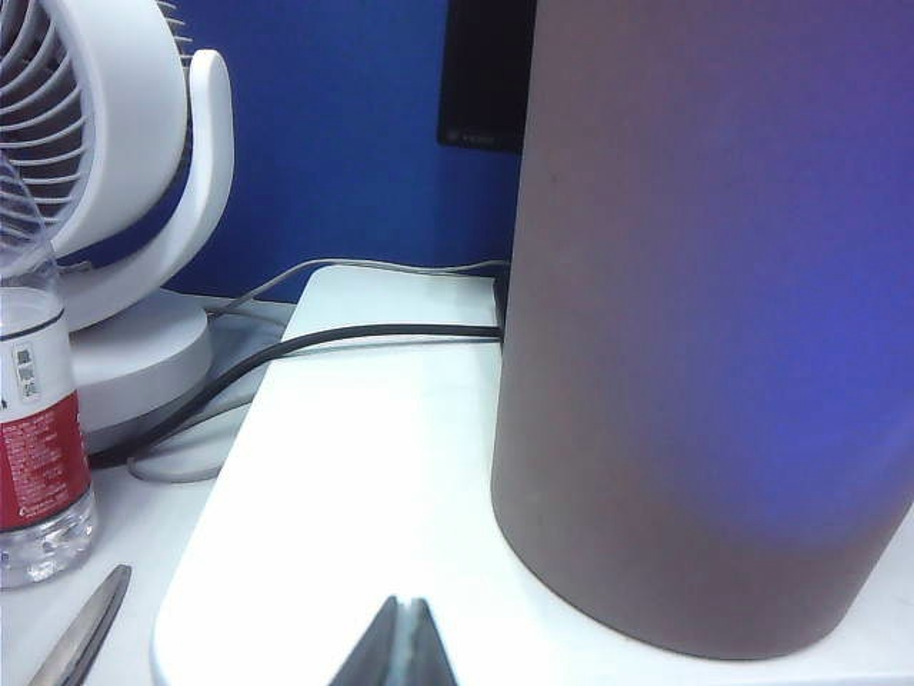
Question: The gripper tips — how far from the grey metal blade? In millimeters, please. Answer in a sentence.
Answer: The gap from the gripper tips to the grey metal blade is around 264 mm.

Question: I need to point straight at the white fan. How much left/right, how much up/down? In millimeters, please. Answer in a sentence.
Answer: Aiming the tool tip at the white fan without moving forward requires 177 mm to the left and 9 mm up.

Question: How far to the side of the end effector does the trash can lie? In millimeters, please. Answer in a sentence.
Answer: The lateral shift required before the jaws line up with the trash can is 80 mm to the right.

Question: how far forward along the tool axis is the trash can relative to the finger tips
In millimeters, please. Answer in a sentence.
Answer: Along where the gripper points, the separation between its tips and the trash can is 103 mm.

